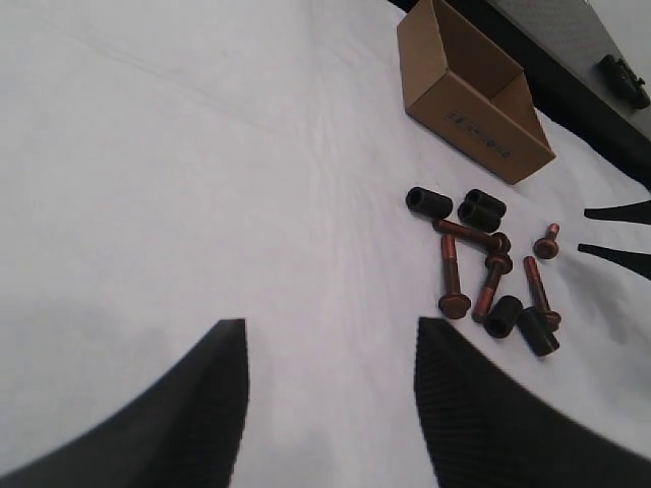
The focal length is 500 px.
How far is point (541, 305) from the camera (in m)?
0.402
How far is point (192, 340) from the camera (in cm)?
21.4
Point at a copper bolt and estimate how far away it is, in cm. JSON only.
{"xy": [539, 295], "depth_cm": 40.9}
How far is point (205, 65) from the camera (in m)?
0.316
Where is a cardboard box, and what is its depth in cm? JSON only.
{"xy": [464, 88], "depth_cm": 42.6}
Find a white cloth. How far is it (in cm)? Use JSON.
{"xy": [214, 160], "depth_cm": 27.7}
